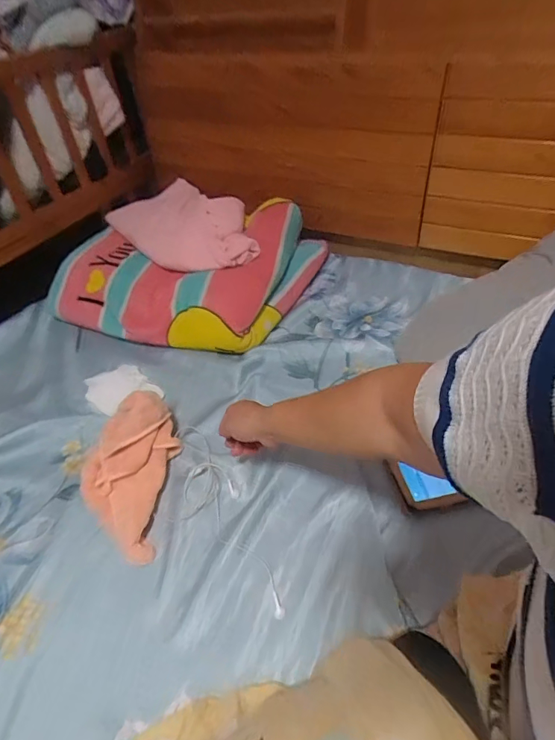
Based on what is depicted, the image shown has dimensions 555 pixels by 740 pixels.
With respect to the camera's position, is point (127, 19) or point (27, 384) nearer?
point (27, 384)

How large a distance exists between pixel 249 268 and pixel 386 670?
74.3 cm

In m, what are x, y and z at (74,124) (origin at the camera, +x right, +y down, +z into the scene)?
(-0.477, -0.579, 1.031)

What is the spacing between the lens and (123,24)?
42.96 inches

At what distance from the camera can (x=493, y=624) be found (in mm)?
380

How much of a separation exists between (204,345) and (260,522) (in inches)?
15.24

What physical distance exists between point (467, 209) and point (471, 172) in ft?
0.238

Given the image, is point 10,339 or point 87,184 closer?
point 10,339

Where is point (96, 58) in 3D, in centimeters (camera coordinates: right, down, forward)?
(-42.5, -73.1, 102.8)

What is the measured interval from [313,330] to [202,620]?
57.5 centimetres

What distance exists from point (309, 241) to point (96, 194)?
1.855 feet

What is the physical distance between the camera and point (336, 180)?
3.203 ft

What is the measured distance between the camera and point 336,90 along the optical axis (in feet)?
2.876

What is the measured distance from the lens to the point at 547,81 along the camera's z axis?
0.709 metres

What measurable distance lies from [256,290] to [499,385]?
2.479 ft

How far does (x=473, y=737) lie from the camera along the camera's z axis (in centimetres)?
34.6

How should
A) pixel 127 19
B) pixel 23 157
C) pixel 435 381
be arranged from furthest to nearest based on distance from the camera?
pixel 127 19
pixel 23 157
pixel 435 381

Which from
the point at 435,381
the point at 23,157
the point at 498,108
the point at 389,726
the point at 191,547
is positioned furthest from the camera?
the point at 23,157

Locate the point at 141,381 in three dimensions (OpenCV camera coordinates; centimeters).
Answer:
(-26.5, 2.2, 85.1)

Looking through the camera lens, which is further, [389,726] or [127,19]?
[127,19]

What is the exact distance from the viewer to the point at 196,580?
592mm

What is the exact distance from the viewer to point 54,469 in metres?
0.749

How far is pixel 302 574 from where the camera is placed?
59.1 cm
